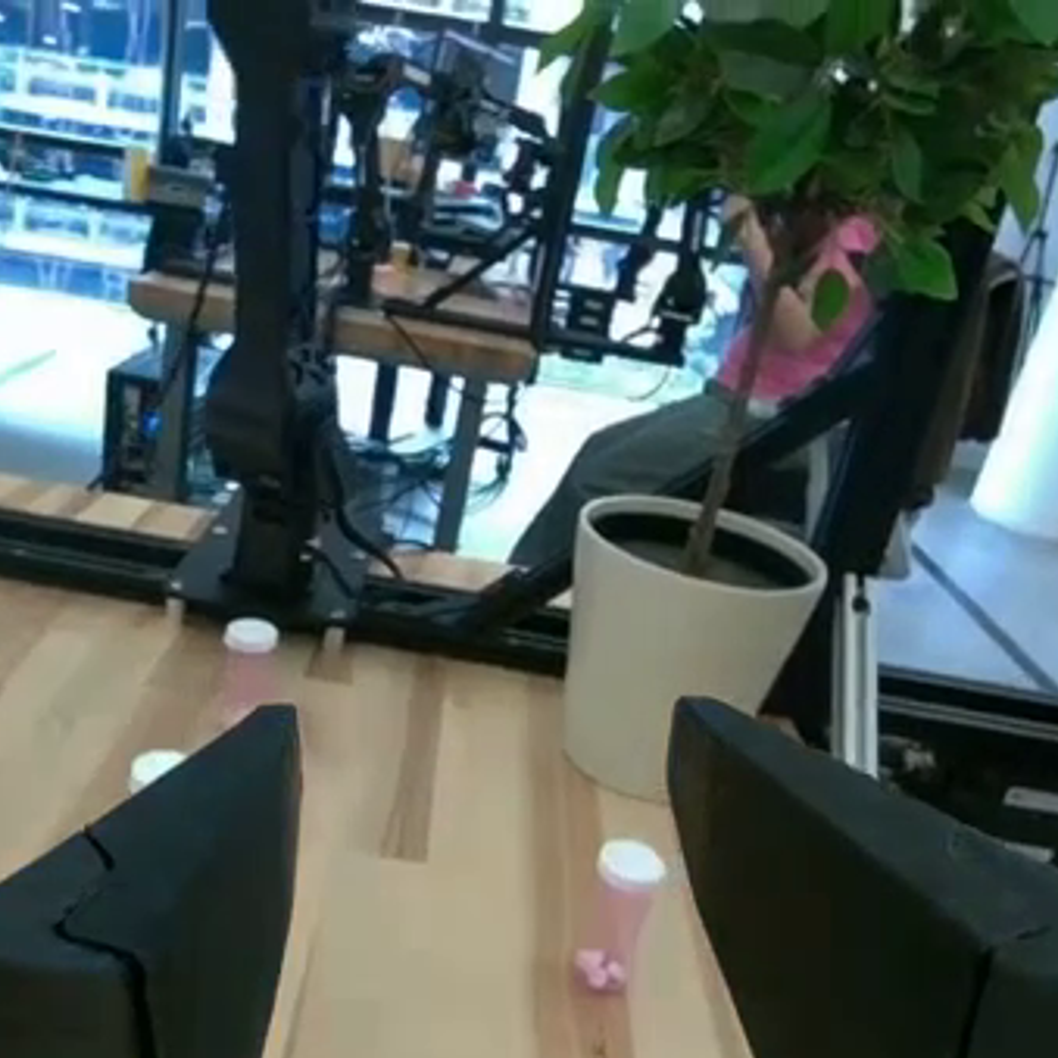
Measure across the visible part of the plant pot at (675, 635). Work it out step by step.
Physical size ≈ 10.9 cm
Edge pixels: (572, 627), (774, 677)
Size in pixels = √((774 - 572)² + (677 - 627)²) = 208 px
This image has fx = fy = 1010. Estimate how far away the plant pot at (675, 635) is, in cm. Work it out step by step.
Distance = focal length · physical size / size in pixels = 1010 · 10.9 / 208 = 52.9 cm
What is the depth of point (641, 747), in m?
0.547
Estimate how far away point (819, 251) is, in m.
0.456
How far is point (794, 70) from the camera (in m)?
0.386
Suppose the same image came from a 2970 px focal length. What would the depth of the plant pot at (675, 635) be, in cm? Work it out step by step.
Distance = focal length · physical size / size in pixels = 2970 · 10.9 / 208 = 155.6 cm
